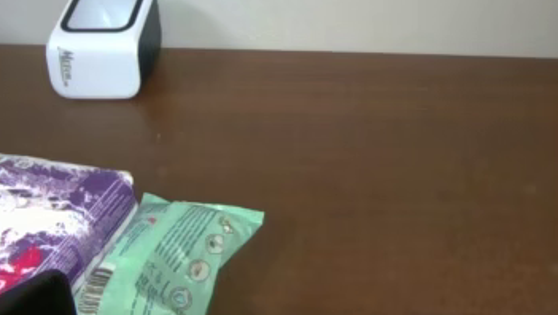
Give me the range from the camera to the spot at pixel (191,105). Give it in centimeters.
52.0 cm

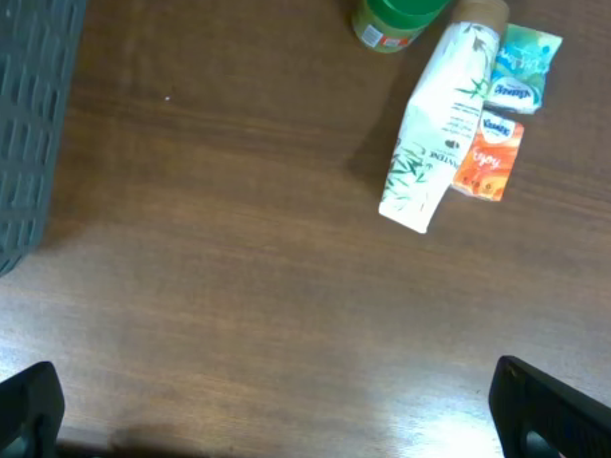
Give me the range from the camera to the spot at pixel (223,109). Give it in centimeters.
41.1 cm

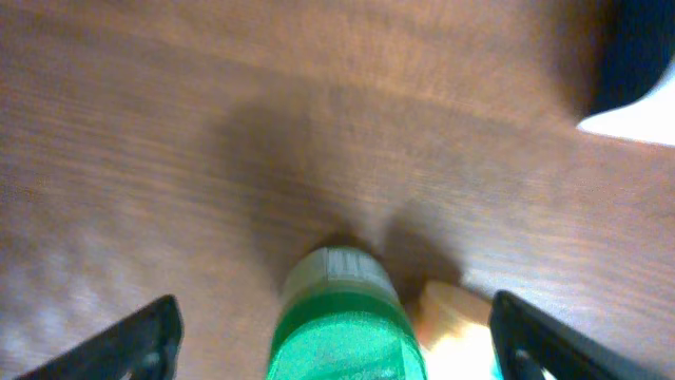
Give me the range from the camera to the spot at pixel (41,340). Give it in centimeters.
21.9 cm

